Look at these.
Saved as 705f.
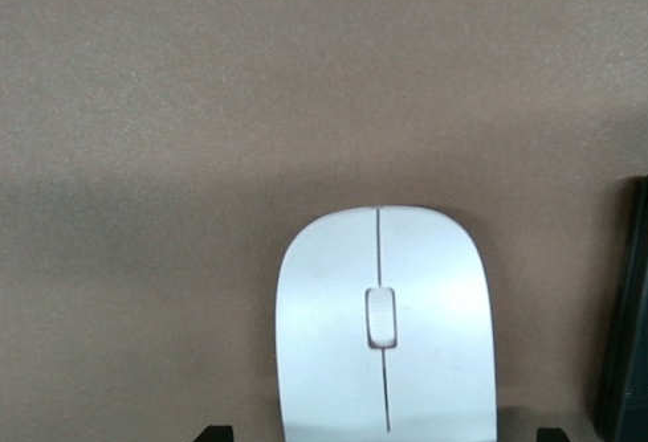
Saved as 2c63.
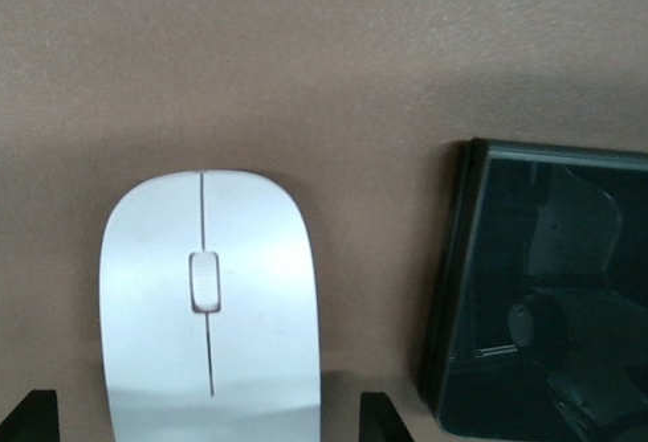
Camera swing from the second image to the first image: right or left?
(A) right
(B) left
(B) left
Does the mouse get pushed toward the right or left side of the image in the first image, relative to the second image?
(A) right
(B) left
(A) right
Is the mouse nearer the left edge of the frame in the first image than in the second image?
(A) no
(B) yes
(A) no
